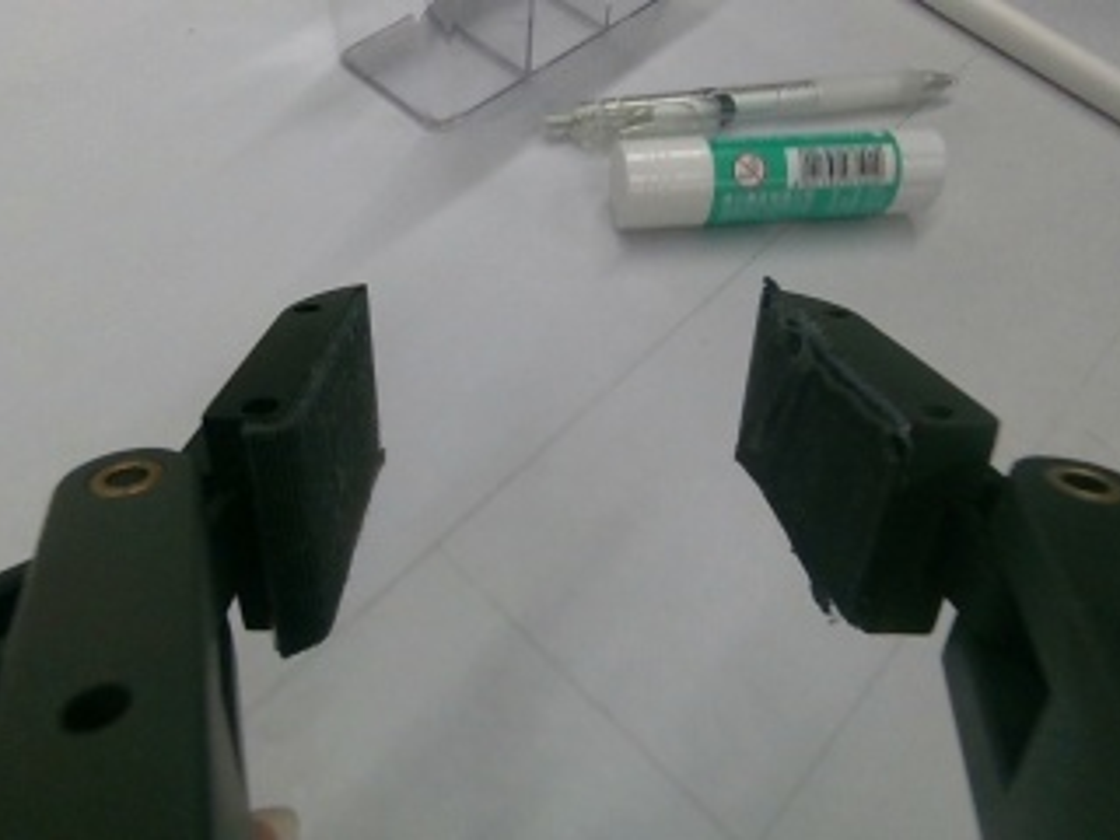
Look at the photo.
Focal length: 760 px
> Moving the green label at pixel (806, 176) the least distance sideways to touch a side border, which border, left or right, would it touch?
Right.
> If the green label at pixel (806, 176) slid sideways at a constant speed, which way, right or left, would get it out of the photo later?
Left.
